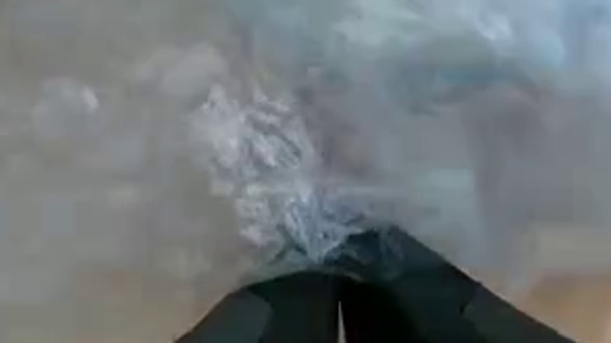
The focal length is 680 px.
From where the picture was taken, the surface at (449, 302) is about 7 centimeters away.
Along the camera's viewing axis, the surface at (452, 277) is 8 centimeters out.
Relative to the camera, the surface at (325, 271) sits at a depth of 8 centimeters.
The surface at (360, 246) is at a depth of 9 centimeters.
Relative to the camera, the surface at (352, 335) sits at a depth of 9 centimeters.
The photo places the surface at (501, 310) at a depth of 7 centimeters.
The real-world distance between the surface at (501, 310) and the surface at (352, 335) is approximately 3 centimeters.
